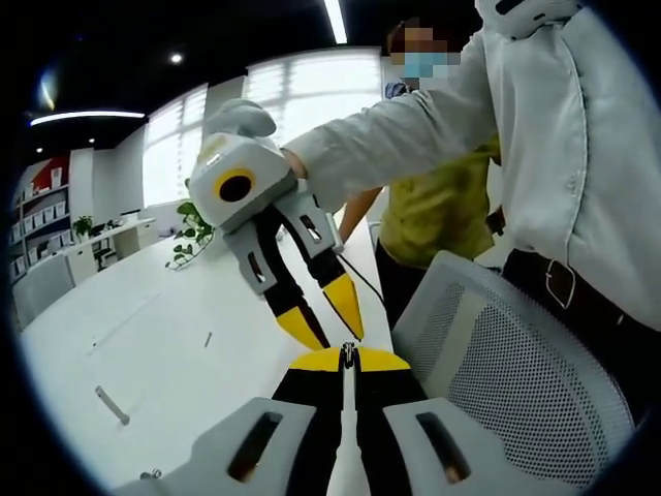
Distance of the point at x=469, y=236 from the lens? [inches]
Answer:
23.1 in
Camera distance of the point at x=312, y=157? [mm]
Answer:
219 mm
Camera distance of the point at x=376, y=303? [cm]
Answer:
43.3 cm
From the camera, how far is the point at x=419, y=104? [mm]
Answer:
223 mm
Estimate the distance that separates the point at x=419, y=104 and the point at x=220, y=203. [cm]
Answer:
25.7 cm
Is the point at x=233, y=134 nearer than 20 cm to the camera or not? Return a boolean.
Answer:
True
